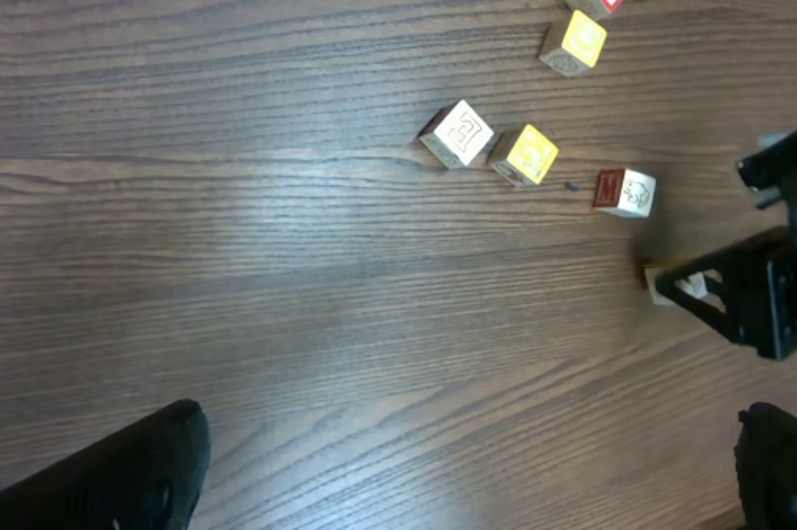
Width-wise, the small wooden block at pixel x=523, y=154 comes in at 0.039 metres.
Relative to the camera, the small wooden block at pixel x=523, y=154 sits at a depth of 0.335 metres.
